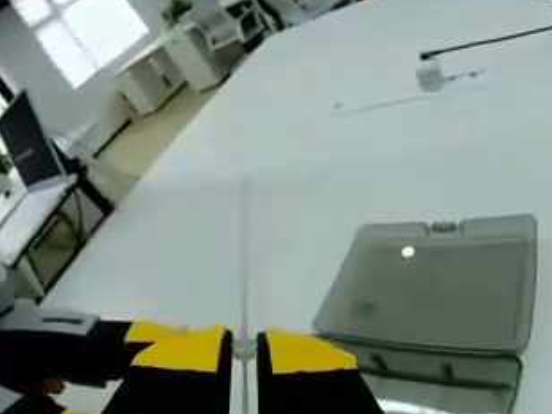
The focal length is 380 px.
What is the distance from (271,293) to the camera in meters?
0.398

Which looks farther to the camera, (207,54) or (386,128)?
(207,54)

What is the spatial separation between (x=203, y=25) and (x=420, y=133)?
11.824ft

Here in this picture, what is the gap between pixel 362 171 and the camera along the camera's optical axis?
46.0 cm

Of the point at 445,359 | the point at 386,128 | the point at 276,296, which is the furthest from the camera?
the point at 386,128

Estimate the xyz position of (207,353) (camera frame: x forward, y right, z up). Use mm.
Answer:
(92, -17, -38)

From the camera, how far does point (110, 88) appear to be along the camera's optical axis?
4.830m

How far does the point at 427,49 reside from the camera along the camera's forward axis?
591mm

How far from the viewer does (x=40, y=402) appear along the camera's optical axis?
11.3 cm

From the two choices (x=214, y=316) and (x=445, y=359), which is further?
(x=214, y=316)

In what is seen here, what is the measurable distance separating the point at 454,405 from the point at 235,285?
28.1 cm

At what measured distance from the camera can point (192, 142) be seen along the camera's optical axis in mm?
862

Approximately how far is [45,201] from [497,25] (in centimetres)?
101.8

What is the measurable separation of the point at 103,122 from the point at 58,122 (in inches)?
25.99

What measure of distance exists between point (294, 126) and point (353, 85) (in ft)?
0.428

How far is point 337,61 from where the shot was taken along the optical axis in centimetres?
75.6

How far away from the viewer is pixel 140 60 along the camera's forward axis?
4414mm

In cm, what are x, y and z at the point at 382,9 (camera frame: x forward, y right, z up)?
(85.8, 28.6, 49.9)

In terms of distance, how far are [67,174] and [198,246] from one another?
46.7 cm

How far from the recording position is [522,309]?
21.3cm

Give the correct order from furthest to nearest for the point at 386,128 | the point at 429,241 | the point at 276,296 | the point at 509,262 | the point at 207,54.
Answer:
the point at 207,54
the point at 386,128
the point at 276,296
the point at 429,241
the point at 509,262

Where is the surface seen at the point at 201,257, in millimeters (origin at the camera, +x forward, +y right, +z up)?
(511, -101, -70)

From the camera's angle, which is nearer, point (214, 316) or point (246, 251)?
point (214, 316)
